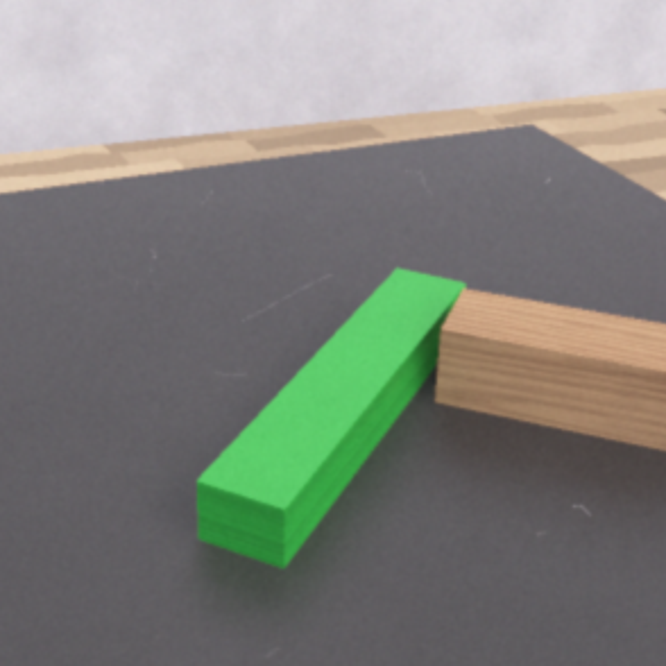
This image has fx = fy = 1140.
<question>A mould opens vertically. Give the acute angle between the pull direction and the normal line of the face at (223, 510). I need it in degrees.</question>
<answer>90</answer>
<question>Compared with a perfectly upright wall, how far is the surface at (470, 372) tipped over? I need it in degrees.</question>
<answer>0</answer>
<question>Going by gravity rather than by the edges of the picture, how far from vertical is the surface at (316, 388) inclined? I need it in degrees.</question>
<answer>90</answer>
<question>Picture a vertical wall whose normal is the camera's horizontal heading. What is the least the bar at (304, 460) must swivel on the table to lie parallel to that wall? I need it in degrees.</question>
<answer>66</answer>
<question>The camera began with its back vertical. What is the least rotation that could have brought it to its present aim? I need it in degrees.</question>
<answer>29</answer>
